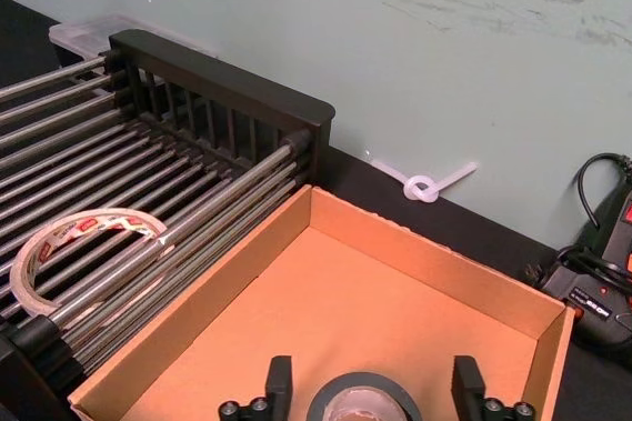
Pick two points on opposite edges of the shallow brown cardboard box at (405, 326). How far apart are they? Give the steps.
Real size ≈ 25.7 cm
Endpoints: (113, 357), (569, 310)
Size in the image = √((569 − 113)² + (357 − 310)²) = 458 px
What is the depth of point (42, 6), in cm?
60.1
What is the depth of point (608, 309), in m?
0.276
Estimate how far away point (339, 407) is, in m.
0.235
